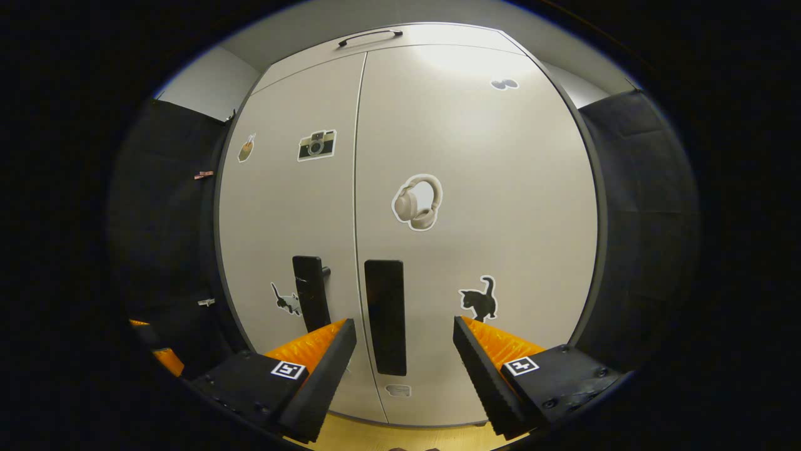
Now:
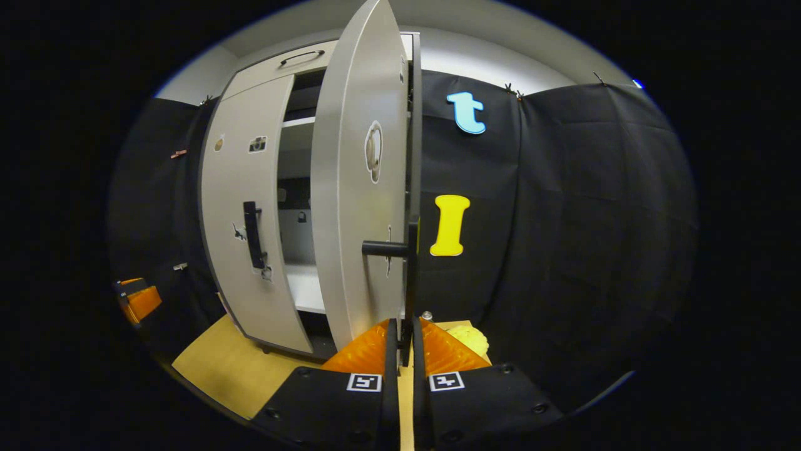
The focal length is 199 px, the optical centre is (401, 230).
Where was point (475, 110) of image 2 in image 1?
hidden
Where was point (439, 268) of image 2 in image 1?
hidden
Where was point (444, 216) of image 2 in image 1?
hidden
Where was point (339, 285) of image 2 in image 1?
moved
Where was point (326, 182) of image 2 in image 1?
moved
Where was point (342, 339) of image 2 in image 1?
moved
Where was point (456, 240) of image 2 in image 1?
hidden
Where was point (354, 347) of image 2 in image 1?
moved
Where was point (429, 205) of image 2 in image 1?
hidden
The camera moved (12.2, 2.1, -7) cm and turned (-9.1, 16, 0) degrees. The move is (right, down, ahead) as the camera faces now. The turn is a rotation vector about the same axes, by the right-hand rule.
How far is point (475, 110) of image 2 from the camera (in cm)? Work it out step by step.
Same point in image 1: hidden, so can't triangulate
Depth by eye ≈ 85.2 cm
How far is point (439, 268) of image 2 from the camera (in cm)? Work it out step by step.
Same point in image 1: hidden, so can't triangulate
Depth by eye ≈ 99.0 cm
